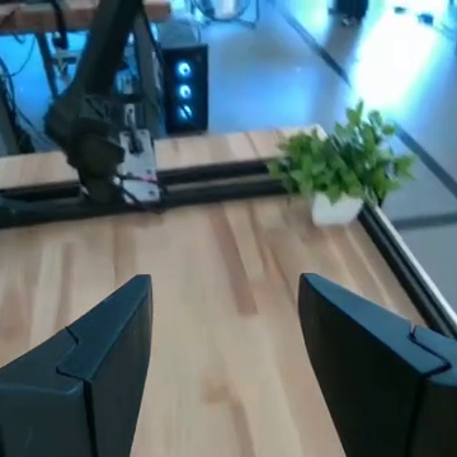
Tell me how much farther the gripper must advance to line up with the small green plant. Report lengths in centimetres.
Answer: 39.1 cm
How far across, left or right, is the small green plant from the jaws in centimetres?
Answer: 16.1 cm right
